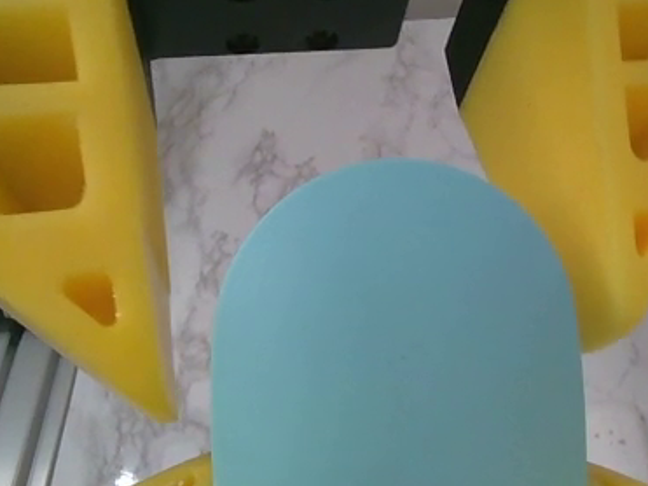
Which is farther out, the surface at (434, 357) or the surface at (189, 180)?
surface at (189, 180)
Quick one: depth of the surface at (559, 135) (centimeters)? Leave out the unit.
9.5
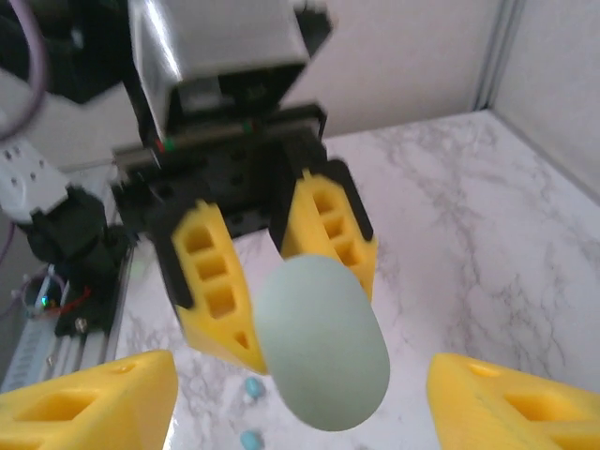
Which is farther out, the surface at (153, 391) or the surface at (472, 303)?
surface at (472, 303)
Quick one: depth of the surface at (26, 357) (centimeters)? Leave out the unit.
45.6
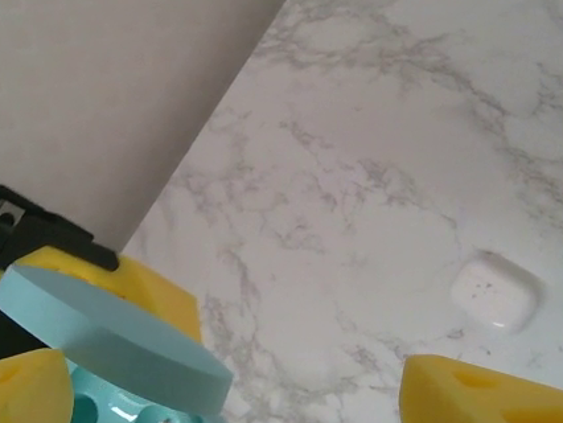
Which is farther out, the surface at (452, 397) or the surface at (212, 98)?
surface at (212, 98)
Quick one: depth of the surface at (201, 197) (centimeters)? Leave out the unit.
69.3
